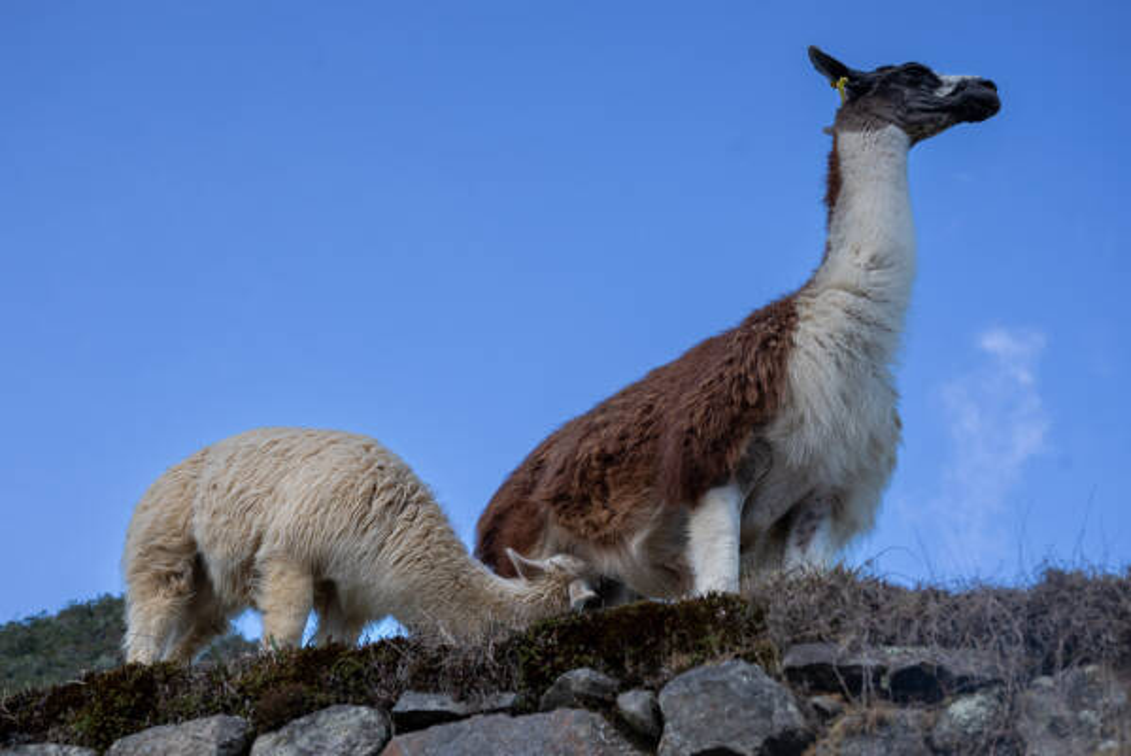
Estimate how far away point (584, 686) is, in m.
4.832
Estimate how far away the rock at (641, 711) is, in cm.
464.8
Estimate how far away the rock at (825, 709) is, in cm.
445.3
